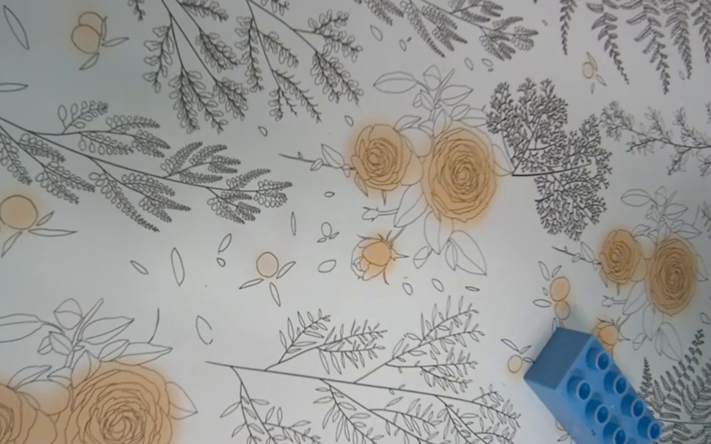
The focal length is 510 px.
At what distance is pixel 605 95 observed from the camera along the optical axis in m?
0.282

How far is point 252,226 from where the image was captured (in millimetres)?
192

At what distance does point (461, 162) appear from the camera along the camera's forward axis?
0.239 metres

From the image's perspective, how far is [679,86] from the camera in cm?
30.8

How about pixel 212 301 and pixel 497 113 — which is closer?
pixel 212 301

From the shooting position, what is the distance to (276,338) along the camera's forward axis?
0.645ft

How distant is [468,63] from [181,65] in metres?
0.128

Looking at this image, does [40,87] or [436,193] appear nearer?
[40,87]

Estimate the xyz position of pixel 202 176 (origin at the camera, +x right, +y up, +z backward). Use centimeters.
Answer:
(-5.8, 1.6, -18.3)

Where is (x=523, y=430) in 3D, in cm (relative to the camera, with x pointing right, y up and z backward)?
(7.8, -9.5, -25.6)

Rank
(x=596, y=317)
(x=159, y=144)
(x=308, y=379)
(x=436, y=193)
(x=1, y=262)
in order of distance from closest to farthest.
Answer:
(x=1, y=262)
(x=159, y=144)
(x=308, y=379)
(x=436, y=193)
(x=596, y=317)

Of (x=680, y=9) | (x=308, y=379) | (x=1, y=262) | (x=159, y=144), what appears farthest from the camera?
(x=680, y=9)

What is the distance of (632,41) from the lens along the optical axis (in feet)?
0.955

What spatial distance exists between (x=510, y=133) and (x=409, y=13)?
7.1 centimetres

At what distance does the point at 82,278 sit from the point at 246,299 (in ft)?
0.197

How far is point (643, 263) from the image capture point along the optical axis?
0.295 meters

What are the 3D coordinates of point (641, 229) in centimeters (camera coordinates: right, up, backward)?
(14.6, -0.5, -29.4)

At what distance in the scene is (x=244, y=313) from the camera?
0.190 metres

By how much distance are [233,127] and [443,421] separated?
0.152 m

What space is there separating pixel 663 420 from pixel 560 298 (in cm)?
10.1

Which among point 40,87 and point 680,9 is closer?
point 40,87

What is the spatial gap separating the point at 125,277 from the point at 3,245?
0.132 ft

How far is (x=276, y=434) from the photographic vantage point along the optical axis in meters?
0.196
